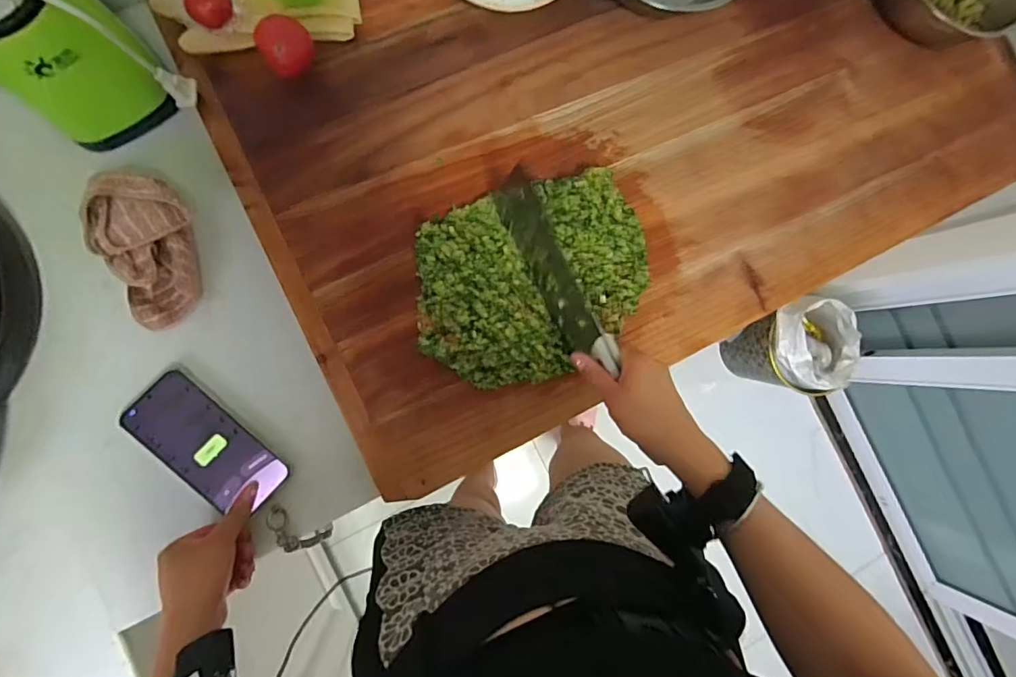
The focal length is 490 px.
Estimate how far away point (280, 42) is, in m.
0.47
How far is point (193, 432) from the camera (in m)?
0.49
